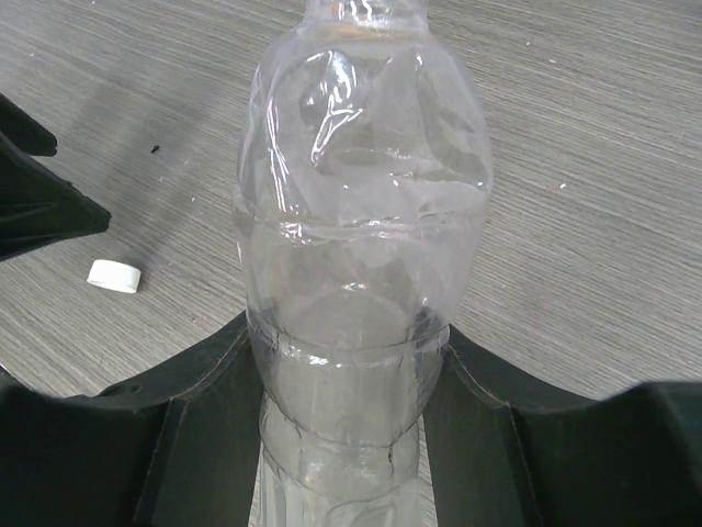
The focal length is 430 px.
The distance between the lens and the spot at 347,434 is 120 millimeters.
Relative to the camera, the spot at 519,201 sits at a depth of 264 millimeters.
Of the spot at 551,418 and the spot at 362,155, the one with the larger depth is the spot at 362,155.
Seen from the camera, of the spot at 219,139 and the spot at 170,482 the further one is the spot at 219,139.
The distance from the camera to the spot at 230,276 is 288 millimeters.
